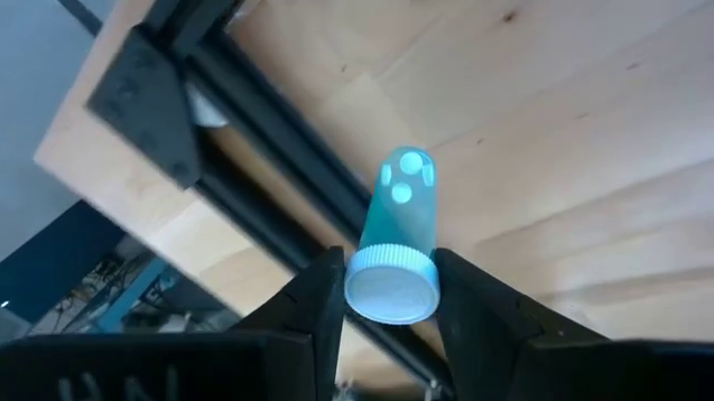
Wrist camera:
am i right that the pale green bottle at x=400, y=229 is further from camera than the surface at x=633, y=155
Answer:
No.
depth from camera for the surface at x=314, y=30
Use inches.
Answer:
5.7
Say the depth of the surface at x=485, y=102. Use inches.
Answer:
5.8
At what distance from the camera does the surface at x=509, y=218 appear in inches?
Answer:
7.4
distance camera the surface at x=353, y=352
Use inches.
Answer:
13.2
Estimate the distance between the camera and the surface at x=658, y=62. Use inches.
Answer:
4.8
